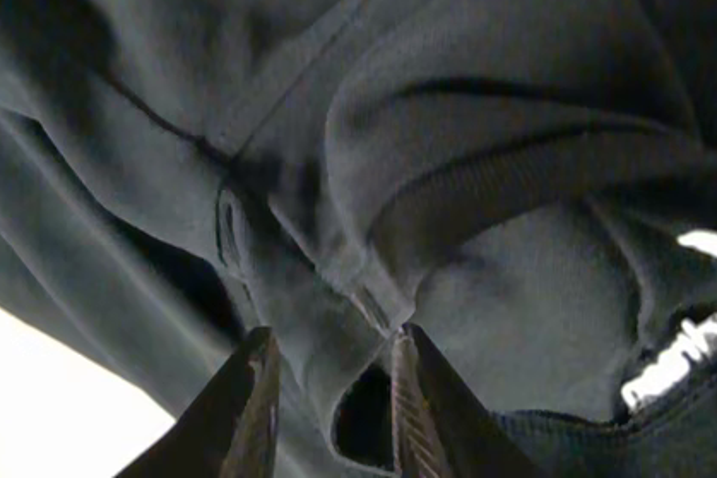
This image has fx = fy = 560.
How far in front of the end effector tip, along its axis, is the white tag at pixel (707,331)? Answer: The white tag at pixel (707,331): 2.7 centimetres.
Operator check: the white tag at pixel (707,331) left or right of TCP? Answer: Going by the photo, right.
